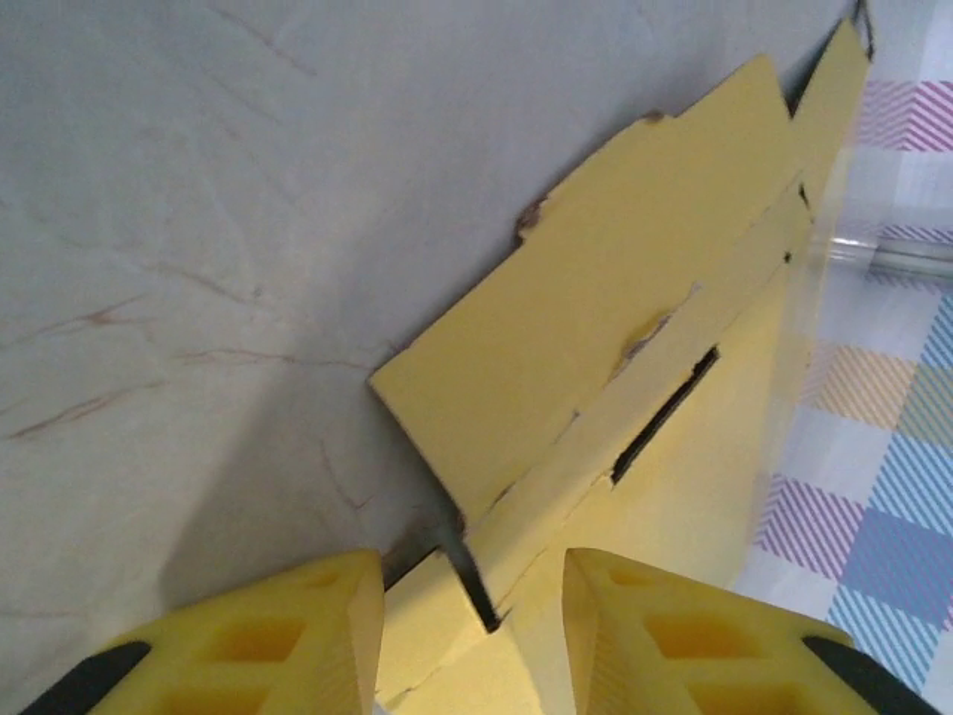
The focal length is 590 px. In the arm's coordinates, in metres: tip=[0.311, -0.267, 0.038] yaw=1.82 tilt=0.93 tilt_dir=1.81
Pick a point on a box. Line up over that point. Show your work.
Box: at (626, 343)
Going straight down, the gripper lands at: (396, 537)
Error right in the image ≈ 0.060 m
Error up in the image ≈ 0.019 m
Image right, in the arm's axes = (cos(yaw), sin(yaw)) = (cos(1.82), sin(1.82)) = (-0.247, 0.969)
Image up, in the arm's axes = (-sin(yaw), cos(yaw)) = (-0.969, -0.247)
Move = error right × image right + error up × image up = 0.060 × (-0.247, 0.969) + 0.019 × (-0.969, -0.247) = (-0.033, 0.053) m
Target = tip + move = (0.311, -0.267) + (-0.033, 0.053) = (0.278, -0.214) m
Distance to move = √((-0.033)² + 0.053²) = 0.062 m
Already lined up (within 0.02 m)? 0.062 ≥ 0.02, so no
